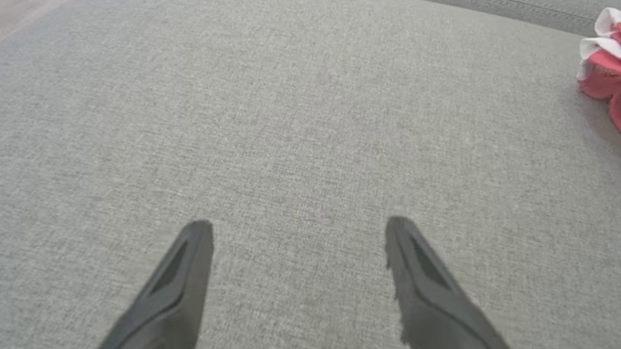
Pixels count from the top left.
1. Who is nearer to the camera, point (10, 82) or point (413, 190)?
point (413, 190)
2. How far into the scene is point (91, 285), counting from the camera? A rough figure will do.
15 centimeters
3. Let me know the depth of point (240, 266). A rough figure will do.
16 centimeters
4. Pick the nearer of point (371, 50) and point (462, 257).
point (462, 257)
5. So how far away from us is point (100, 70) in this picture? A rough figure will do.
24 centimeters
